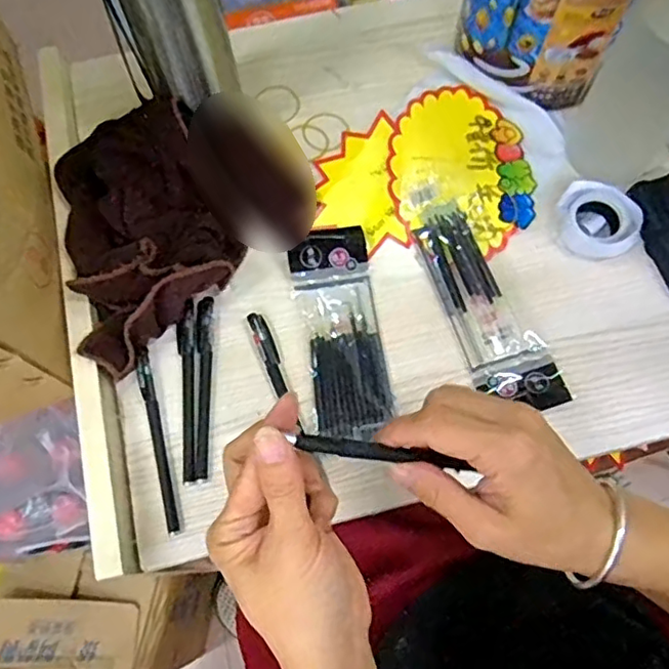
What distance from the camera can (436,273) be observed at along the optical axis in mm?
495

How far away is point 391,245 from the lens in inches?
19.90

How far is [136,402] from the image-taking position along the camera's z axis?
0.474 meters

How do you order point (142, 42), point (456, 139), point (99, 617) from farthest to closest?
1. point (99, 617)
2. point (456, 139)
3. point (142, 42)

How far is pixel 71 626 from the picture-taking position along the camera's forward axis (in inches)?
29.06

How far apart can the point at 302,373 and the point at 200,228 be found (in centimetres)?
13.8

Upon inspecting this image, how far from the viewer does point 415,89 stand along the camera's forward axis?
55.0cm

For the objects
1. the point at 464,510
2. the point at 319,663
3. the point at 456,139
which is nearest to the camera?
the point at 319,663

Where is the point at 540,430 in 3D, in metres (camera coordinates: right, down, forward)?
(0.103, 0.048, 0.309)

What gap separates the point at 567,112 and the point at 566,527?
0.377 meters

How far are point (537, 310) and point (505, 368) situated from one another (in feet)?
0.180

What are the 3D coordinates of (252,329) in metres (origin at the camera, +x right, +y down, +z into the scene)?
(-0.063, -0.004, 0.481)

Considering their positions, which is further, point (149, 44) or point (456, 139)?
point (456, 139)

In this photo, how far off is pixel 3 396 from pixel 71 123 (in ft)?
0.812

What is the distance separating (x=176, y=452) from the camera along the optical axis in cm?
45.6

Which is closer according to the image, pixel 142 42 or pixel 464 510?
pixel 464 510

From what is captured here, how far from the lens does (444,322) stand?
0.483m

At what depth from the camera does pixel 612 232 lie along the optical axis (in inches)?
19.73

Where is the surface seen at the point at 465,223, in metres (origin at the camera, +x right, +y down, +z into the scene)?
(0.106, -0.089, 0.505)

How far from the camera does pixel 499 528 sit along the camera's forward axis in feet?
0.998

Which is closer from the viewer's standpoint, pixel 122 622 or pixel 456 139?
pixel 456 139

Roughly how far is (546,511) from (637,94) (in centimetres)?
36.0

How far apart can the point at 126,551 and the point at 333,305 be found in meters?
0.231
